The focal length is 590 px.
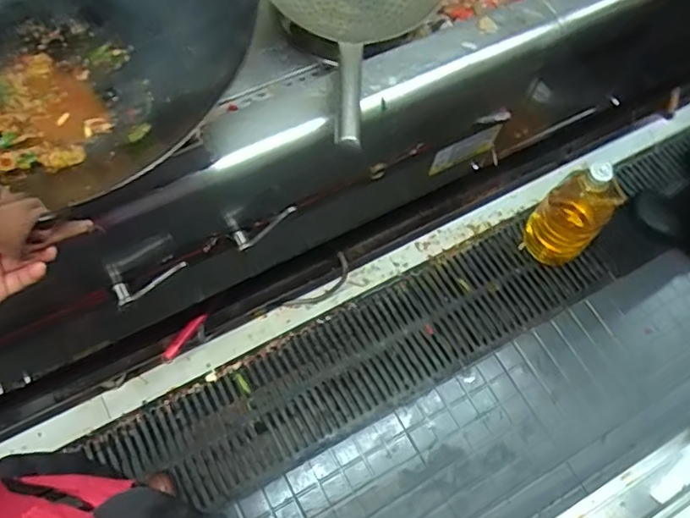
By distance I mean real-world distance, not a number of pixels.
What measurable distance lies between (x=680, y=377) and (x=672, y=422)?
0.426 feet

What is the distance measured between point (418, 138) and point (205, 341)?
2.546 ft

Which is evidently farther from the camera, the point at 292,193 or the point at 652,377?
the point at 652,377

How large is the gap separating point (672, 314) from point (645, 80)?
2.108 feet

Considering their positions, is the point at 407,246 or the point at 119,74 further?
the point at 407,246

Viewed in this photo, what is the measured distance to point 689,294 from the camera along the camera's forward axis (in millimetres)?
1669

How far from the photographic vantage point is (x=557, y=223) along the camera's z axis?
1.59m

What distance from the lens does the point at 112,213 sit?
0.73 m

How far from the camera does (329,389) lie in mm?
1448

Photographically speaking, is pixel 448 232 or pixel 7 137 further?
pixel 448 232

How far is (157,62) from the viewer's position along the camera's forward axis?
0.69m

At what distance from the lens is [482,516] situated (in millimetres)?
1352

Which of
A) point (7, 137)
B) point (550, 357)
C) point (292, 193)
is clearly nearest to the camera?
point (7, 137)

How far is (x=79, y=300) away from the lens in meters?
0.89

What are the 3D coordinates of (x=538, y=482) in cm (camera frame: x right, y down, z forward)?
(45.6, 52.8, 138.8)

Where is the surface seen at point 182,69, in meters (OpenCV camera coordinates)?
(-0.188, -0.219, 0.681)

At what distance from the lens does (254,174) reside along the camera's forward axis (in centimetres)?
85.9

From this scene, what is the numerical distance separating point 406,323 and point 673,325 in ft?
2.45

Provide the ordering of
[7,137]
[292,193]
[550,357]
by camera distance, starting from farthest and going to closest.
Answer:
[550,357]
[292,193]
[7,137]

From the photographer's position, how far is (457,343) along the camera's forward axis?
1528 mm

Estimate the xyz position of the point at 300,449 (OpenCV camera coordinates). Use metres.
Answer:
(-0.104, 0.447, 1.380)

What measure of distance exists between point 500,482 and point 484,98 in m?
0.89

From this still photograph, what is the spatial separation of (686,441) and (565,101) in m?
0.77
